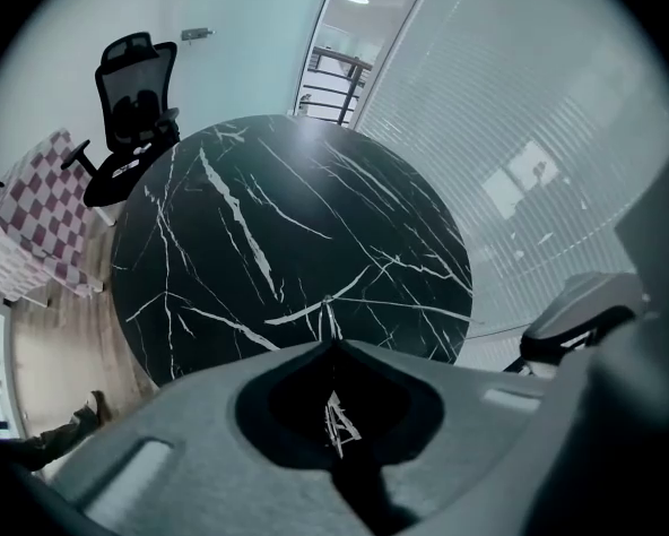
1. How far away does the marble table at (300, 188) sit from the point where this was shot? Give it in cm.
30.5 cm
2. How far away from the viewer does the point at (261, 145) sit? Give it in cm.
33.1 cm
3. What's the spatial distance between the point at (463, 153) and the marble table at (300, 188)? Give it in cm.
53.5 cm
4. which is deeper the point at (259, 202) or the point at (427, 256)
The point at (427, 256)
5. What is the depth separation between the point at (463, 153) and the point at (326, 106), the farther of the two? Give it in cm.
113.2 cm
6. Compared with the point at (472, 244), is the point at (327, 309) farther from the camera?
No
